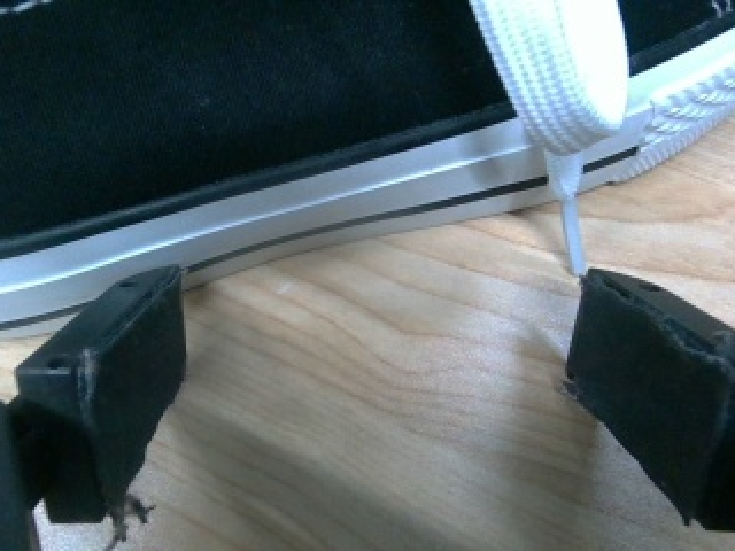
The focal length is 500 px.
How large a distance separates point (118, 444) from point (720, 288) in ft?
0.411

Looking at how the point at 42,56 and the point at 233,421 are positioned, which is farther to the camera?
the point at 233,421

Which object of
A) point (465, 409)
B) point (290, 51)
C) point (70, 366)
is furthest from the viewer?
point (465, 409)

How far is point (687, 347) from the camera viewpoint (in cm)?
6.8

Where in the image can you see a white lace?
(550, 81)

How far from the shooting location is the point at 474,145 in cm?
9.8

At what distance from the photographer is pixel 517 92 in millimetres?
75

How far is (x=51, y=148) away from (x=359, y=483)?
77mm

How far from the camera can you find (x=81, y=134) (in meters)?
0.071

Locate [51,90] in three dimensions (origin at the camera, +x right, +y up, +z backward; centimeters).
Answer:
(-4.5, 2.6, -6.7)

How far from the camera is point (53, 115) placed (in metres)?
0.069

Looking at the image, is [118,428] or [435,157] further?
[435,157]

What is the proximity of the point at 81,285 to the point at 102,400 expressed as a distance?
0.036 meters

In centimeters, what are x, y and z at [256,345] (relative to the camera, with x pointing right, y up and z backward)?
(-2.4, -1.5, -10.4)

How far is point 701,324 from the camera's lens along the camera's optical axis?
2.84 inches

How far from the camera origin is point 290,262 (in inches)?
4.50

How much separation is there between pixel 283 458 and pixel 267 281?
0.038 meters

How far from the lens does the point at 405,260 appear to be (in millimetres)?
116
